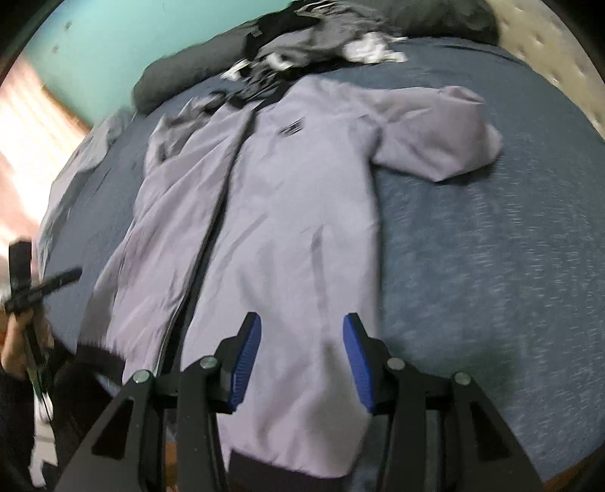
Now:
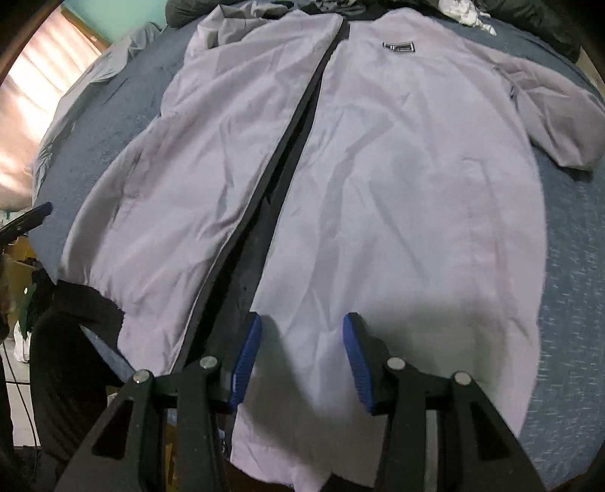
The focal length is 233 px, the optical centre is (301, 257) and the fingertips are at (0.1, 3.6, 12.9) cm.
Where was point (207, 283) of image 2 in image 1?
[166, 338]
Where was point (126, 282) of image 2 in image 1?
[125, 341]
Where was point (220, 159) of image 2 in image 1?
[171, 259]
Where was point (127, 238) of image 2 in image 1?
[123, 315]
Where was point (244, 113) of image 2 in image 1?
[182, 224]
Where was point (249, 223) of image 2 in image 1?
[186, 301]
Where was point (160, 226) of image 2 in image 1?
[141, 305]
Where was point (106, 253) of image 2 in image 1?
[111, 325]
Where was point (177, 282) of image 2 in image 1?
[150, 337]
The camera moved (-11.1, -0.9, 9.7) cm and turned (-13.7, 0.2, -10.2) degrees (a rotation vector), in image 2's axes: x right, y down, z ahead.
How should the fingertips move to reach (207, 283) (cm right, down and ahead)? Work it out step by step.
In image 1: (166, 338)
Lens distortion: too large to triangulate
Depth by eye ≈ 13.2 cm
Right of the camera ≈ -5.7 cm
Down from the camera ≈ 1.5 cm
From the fingertips = (right, down, depth) − fingertips = (-5.7, 1.5, 13.2) − (0.1, 3.6, 12.9) = (-5.8, -2.1, 0.3) cm
Would the fingertips close on that exact spot? no
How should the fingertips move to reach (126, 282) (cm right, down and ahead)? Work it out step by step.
In image 1: (125, 341)
Lens distortion: too large to triangulate
Depth by eye ≈ 14.7 cm
Right of the camera ≈ -14.0 cm
Down from the camera ≈ 2.0 cm
From the fingertips = (right, down, depth) − fingertips = (-14.0, 2.0, 14.7) − (0.1, 3.6, 12.9) = (-14.1, -1.6, 1.8) cm
Would the fingertips close on that exact spot? no
